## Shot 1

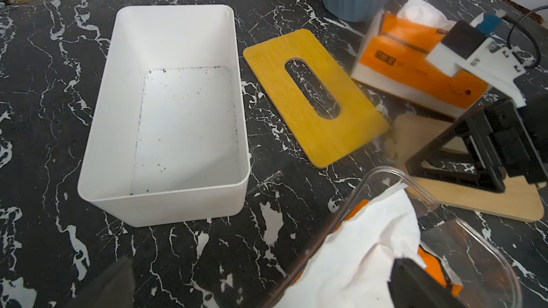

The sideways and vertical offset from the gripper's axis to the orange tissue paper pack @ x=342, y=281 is 50 millimetres right and 79 millimetres down.
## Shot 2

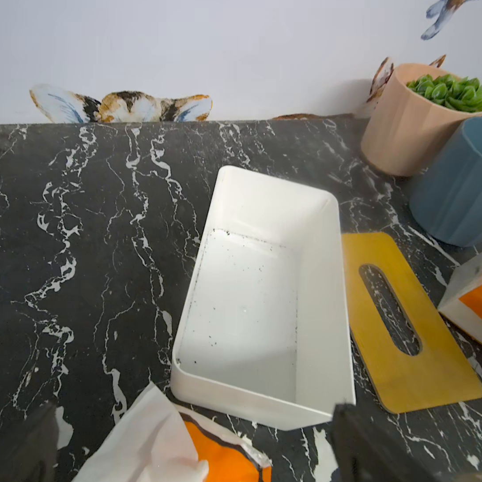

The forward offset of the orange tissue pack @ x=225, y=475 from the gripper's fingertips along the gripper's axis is 49 millimetres.
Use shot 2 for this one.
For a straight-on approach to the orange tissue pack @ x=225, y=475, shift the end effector 17 millimetres right and 121 millimetres down.
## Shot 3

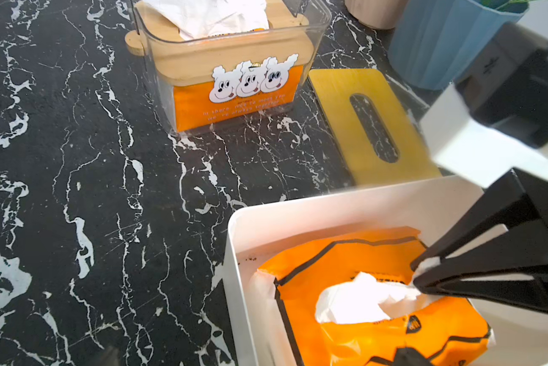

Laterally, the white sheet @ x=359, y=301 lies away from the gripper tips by 58 millimetres right.
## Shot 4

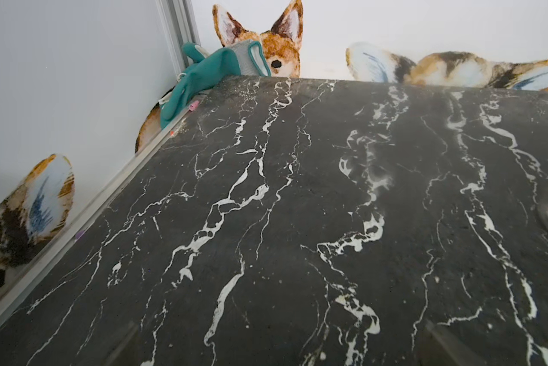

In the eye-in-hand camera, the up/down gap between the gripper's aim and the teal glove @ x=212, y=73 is 20 millimetres up.
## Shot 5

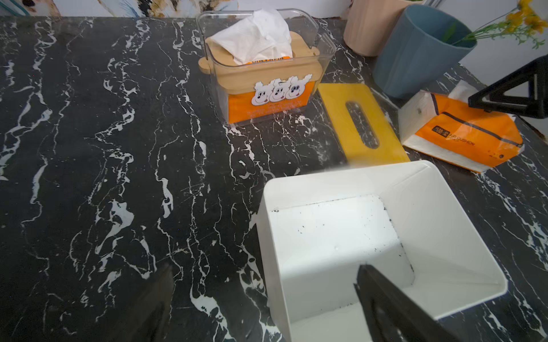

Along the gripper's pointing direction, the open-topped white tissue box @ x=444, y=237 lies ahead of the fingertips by 97 millimetres.
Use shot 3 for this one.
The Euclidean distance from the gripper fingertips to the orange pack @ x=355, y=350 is 85 millimetres.
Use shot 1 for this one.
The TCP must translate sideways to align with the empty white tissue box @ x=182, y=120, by 105 millimetres left.
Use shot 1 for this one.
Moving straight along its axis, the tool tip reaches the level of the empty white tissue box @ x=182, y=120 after 239 millimetres.
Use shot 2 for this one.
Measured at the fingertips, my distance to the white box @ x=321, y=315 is 211 millimetres.
